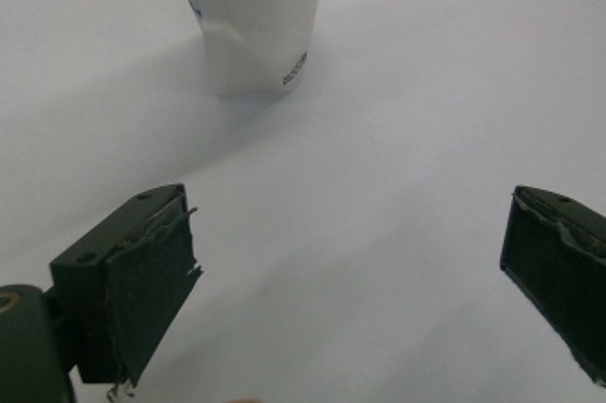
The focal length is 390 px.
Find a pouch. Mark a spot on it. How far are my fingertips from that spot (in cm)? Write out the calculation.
Where the fingertips would meet: pixel (357, 236), depth ≈ 11.2 cm
Pouch: pixel (257, 45), depth ≈ 14.8 cm
Forward = object depth - fingertip depth = 14.8 - 11.2 = 3.6 cm
Right of the fingertips ≈ -3.5 cm
Down from the fingertips ≈ -7.1 cm
Total distance = sqrt(forward^2 + right^2 + down^2) = sqrt(3.6^2 + (-3.5)^2 + (-7.1)^2) = 8.7 cm
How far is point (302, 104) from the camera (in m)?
0.173
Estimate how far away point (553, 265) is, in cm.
8.1
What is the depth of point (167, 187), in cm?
9.5
